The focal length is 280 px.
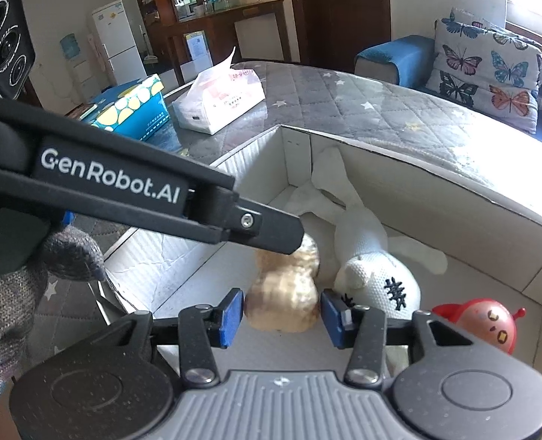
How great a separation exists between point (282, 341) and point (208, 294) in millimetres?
69

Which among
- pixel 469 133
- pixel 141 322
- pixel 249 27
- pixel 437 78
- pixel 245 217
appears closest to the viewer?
pixel 141 322

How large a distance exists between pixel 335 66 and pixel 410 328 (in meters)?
2.52

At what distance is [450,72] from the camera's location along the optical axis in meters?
1.02

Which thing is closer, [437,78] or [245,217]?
[245,217]

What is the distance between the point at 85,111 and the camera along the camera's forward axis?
348 millimetres

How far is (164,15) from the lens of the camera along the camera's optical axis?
10.262ft

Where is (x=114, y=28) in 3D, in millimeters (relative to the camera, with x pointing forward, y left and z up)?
(2772, 2242, 2721)

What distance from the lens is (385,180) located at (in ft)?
0.62

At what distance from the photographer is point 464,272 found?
0.17 meters

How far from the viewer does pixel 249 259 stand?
218mm

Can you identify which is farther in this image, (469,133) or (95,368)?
(469,133)

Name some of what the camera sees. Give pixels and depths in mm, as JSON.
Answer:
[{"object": "red round toy", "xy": [484, 324], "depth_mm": 105}, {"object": "white knitted rabbit", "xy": [371, 271], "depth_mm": 138}, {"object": "peanut", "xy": [283, 286], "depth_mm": 123}]

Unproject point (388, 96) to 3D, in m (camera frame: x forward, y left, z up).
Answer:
(0.391, -0.188, 0.201)

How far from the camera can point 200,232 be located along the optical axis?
67mm

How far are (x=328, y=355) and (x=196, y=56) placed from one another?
13.721ft

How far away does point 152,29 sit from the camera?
3332mm

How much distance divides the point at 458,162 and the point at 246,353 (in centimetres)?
29.3
